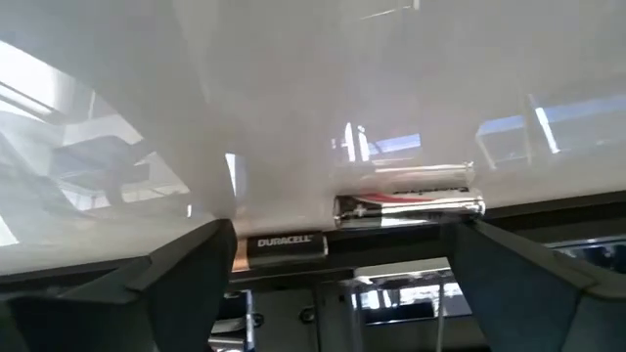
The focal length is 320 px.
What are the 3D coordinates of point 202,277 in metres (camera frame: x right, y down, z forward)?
(-0.027, 0.025, 0.079)

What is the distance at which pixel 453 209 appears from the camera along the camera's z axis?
3.66 inches

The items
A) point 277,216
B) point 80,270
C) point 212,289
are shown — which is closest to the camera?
point 212,289

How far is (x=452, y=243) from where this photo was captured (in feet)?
0.328

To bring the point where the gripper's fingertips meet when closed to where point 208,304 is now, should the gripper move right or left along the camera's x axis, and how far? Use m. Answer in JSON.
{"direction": "left", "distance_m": 0.037}

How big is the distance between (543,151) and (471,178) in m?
0.018

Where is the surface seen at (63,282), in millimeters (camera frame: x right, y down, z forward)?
(-104, 45, 131)

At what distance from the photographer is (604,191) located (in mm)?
106

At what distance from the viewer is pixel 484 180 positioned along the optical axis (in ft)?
0.306

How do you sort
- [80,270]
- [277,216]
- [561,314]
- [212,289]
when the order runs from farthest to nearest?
[80,270]
[277,216]
[212,289]
[561,314]

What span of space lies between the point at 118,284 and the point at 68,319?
20 millimetres

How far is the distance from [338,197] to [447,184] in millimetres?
32

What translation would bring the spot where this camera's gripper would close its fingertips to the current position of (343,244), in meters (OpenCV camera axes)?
(0.002, 0.007, 0.007)

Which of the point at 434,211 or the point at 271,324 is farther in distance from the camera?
the point at 271,324

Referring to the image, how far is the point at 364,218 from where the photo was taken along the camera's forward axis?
0.093 m

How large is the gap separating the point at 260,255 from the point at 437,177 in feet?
0.214

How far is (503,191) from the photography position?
3.96 inches

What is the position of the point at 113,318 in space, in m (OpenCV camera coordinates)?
(-0.031, 0.022, 0.049)

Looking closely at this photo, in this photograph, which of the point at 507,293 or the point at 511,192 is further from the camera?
the point at 511,192

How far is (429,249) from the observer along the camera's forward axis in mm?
112

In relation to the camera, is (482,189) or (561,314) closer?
(561,314)

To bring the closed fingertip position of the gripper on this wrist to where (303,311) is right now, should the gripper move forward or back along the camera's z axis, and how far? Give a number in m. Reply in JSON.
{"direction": "forward", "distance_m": 0.030}

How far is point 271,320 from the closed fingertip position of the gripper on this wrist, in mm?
60

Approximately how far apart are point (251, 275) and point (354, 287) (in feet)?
0.141

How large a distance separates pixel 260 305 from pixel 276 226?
0.050 metres

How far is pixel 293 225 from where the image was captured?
0.365 ft

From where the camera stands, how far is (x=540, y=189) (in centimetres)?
10.1
